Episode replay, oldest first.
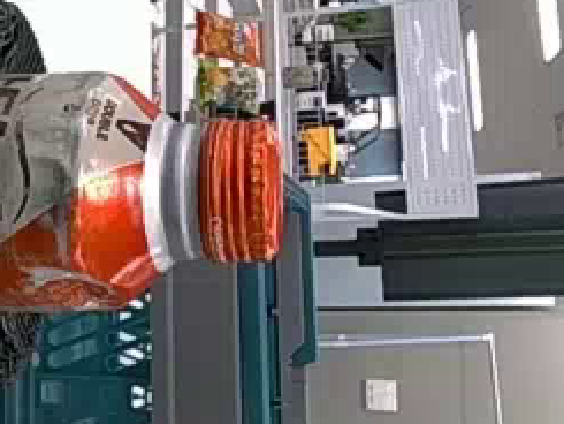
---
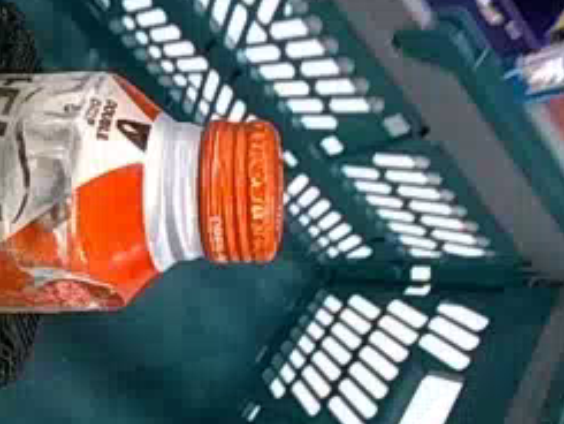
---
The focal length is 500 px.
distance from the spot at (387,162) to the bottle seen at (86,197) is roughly 0.7 feet
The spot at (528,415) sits 0.8 feet from the camera.
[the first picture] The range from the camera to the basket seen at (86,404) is 0.9 feet.
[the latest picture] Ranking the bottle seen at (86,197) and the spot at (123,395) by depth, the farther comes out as the spot at (123,395).
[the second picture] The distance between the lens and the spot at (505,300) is 1.0 feet.
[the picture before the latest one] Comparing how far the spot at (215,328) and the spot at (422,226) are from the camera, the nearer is the spot at (215,328).
